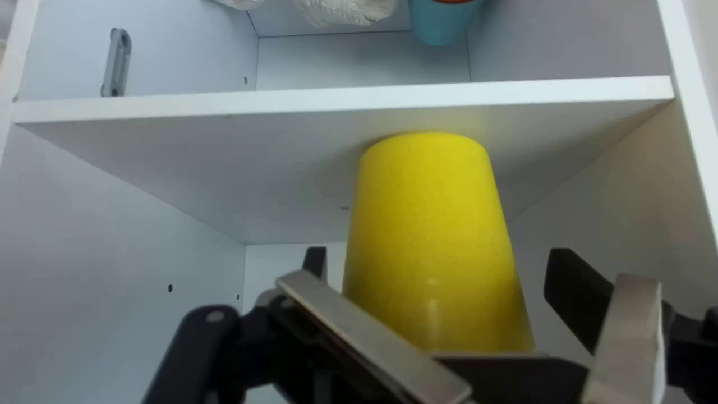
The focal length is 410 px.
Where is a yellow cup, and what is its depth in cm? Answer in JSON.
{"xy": [432, 279], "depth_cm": 13.9}
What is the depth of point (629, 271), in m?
0.18
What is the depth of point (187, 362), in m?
0.09
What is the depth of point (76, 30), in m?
0.19
